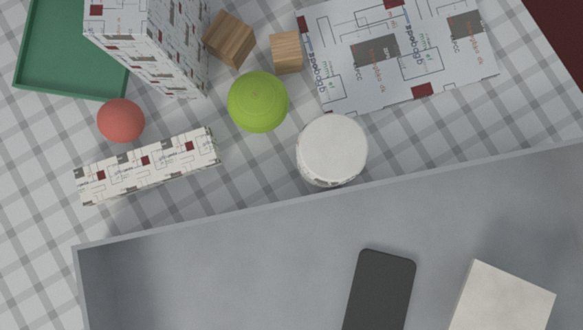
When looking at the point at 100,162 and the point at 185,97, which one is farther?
the point at 185,97

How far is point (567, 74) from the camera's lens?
52.3cm

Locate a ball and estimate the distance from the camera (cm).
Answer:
(120, 120), 47.3 cm

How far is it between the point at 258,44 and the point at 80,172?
0.281m

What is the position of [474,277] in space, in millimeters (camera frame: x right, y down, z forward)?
(210, 129, 451)

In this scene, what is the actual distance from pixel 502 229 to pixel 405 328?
17.7 cm

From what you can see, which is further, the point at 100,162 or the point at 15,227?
the point at 15,227

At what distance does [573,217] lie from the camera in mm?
494

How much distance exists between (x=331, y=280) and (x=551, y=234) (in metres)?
0.288

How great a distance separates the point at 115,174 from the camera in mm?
485

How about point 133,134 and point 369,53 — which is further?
point 369,53

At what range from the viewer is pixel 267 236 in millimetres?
510

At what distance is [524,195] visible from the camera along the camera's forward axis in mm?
509

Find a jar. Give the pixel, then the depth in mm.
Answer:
(331,150), 391 mm

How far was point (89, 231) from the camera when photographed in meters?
0.517

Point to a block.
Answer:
(229,39)

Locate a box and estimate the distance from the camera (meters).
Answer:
(148, 166), 0.486 meters

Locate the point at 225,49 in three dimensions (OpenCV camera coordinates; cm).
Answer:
(-8.1, -14.3, 48.5)

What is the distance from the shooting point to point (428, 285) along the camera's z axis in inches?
19.74

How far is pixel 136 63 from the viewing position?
1.277 ft

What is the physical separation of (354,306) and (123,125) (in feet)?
1.183
